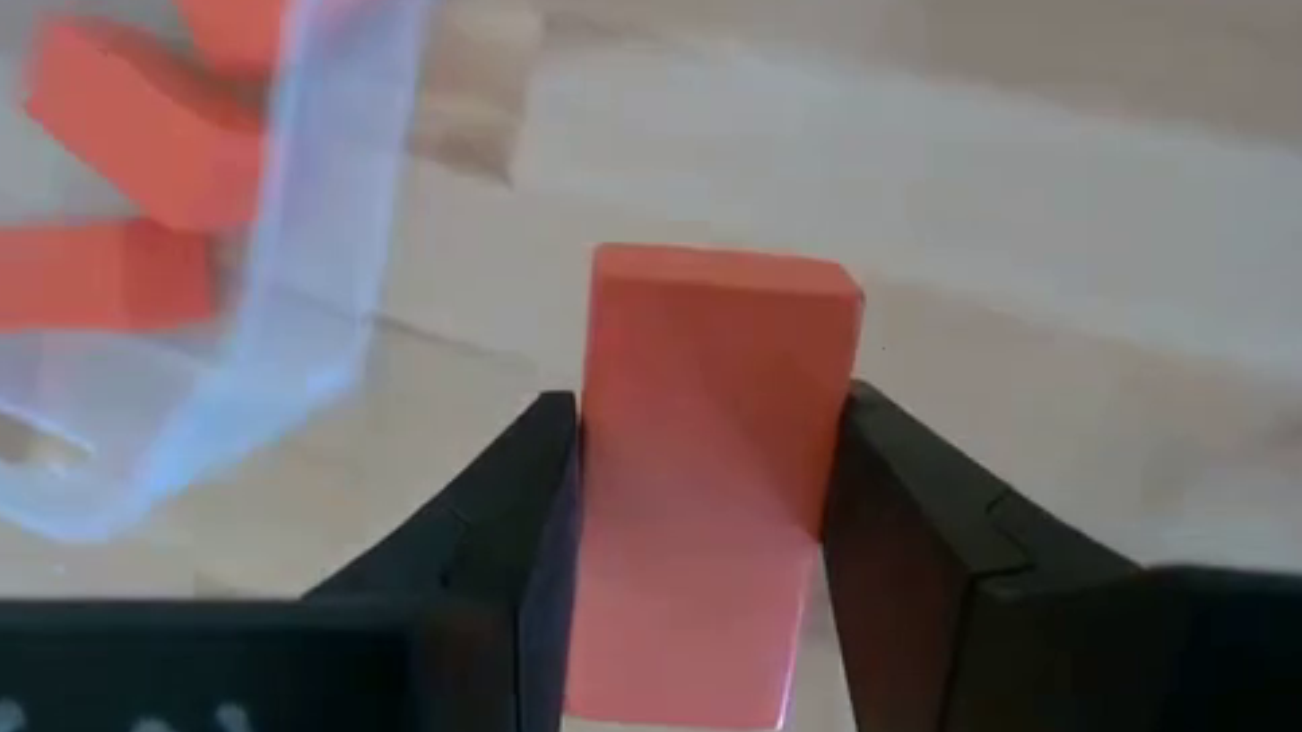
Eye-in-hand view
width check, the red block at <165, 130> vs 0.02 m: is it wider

yes

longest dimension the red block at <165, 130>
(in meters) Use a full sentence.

In the real world, the longest dimension of the red block at <165, 130> is about 0.069 m.

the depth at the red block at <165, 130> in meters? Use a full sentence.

The estimated depth of the red block at <165, 130> from the camera is 0.218 m.

